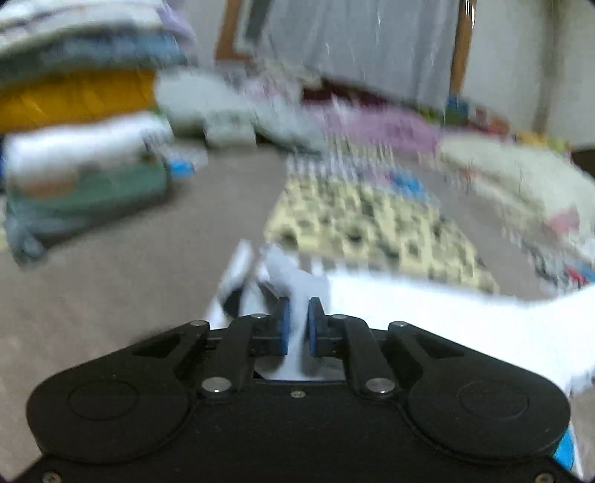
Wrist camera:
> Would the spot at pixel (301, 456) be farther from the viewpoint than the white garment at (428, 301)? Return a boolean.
false
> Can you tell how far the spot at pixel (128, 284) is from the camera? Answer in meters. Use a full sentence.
The spot at pixel (128, 284) sits 0.191 meters from the camera.
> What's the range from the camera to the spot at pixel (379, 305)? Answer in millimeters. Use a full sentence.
Looking through the camera, the spot at pixel (379, 305) is about 227 millimeters away.
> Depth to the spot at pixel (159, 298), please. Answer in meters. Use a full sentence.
Looking through the camera, the spot at pixel (159, 298) is about 0.187 meters away.
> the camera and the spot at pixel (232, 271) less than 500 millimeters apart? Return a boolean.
true
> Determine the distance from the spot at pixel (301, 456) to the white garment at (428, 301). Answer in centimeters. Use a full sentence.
A straight line from the spot at pixel (301, 456) to the white garment at (428, 301) would be 23.8 centimeters long.
